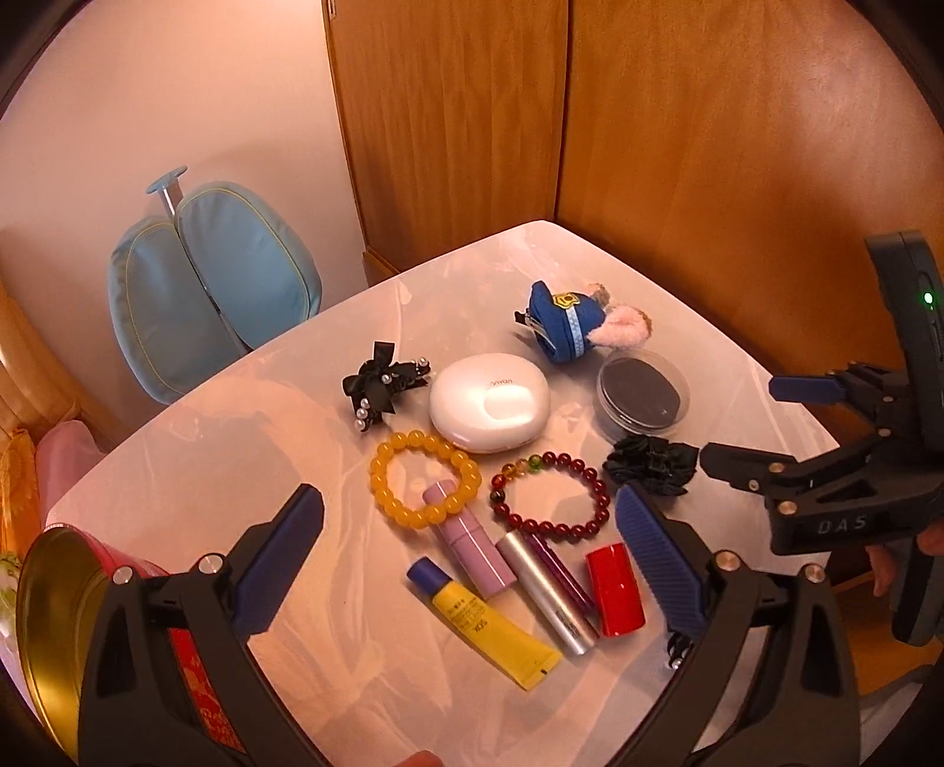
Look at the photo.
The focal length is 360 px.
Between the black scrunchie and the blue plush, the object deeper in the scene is the blue plush.
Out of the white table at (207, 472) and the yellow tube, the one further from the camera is the white table.
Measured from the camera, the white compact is 23.5 centimeters away.
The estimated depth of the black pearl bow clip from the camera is 25.0 centimeters.
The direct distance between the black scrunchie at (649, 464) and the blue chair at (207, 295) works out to 74.8 centimeters.
